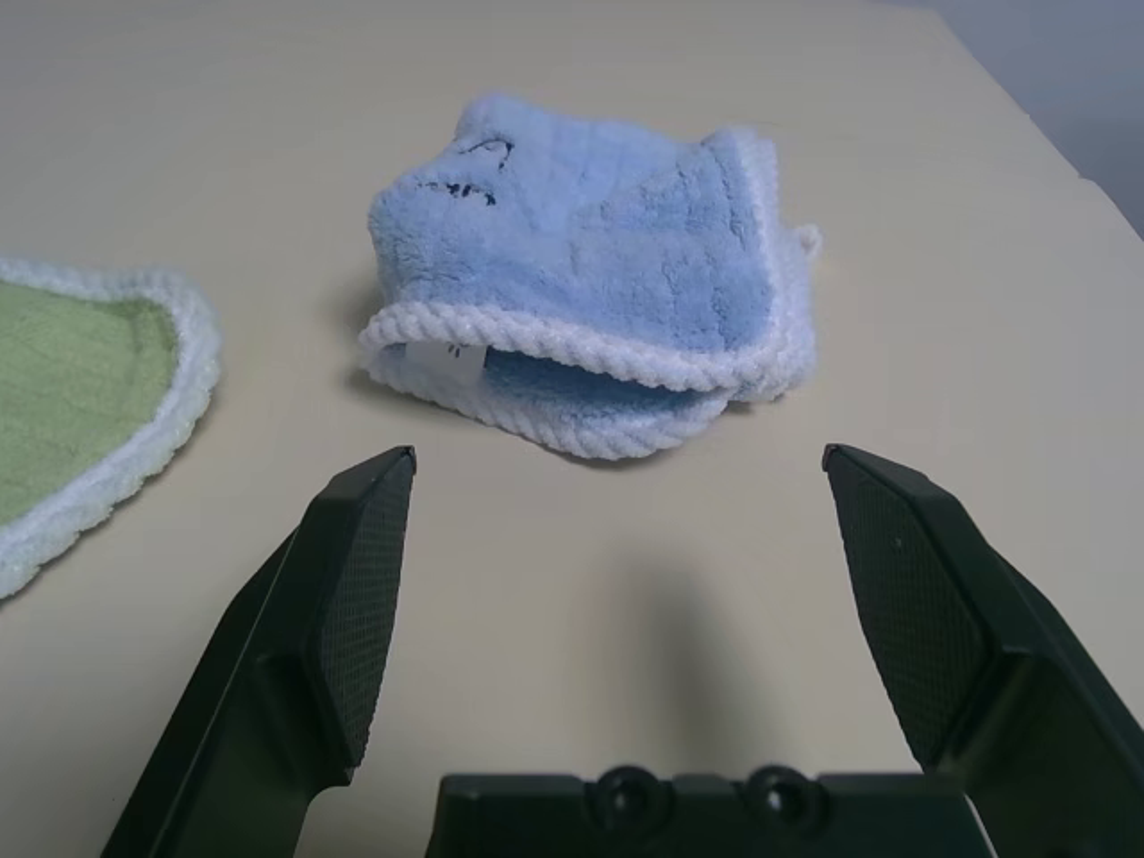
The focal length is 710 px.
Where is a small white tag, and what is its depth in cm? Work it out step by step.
Location: (451, 361)
Edges: (406, 358), (483, 367)
Apparent size = √((483 − 406)² + (367 − 358)²) = 78 px
Physical size ≈ 2.0 cm
Depth = focal length × physical size / apparent size = 710 × 2.0 / 78 = 18.2 cm
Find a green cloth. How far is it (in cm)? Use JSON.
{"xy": [84, 365], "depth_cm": 18.8}
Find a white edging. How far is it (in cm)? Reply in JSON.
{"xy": [45, 531], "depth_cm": 15.0}
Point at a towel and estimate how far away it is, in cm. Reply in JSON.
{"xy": [597, 281], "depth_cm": 17.2}
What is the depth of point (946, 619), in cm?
8.5
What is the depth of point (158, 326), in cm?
19.5
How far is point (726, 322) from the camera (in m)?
0.169
